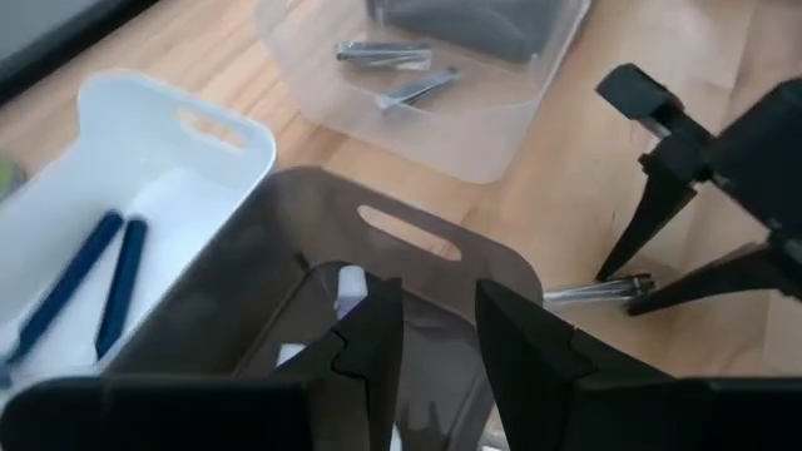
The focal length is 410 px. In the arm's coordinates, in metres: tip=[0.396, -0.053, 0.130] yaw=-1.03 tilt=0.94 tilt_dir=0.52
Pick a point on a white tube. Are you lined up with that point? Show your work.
White tube: at (348, 287)
Going straight down, the gripper lands at: (417, 401)
Gap right in the picture ≈ -0.039 m
Gap up in the picture ≈ 0.056 m
Picture right, in the arm's axes = (cos(yaw), sin(yaw)) = (cos(-1.03), sin(-1.03)) = (0.515, -0.857)
Picture up, in the arm's axes = (-sin(yaw), cos(yaw)) = (0.857, 0.515)
Move = gap right × picture right + gap up × picture up = -0.039 × (0.515, -0.857) + 0.056 × (0.857, 0.515) = (0.028, 0.062) m
Target = tip + move = (0.396, -0.053) + (0.028, 0.062) = (0.424, 0.009) m
Distance to move = √(0.028² + 0.062²) = 0.068 m
Lined up (within 0.02 m)? 0.068 ≥ 0.02, so no
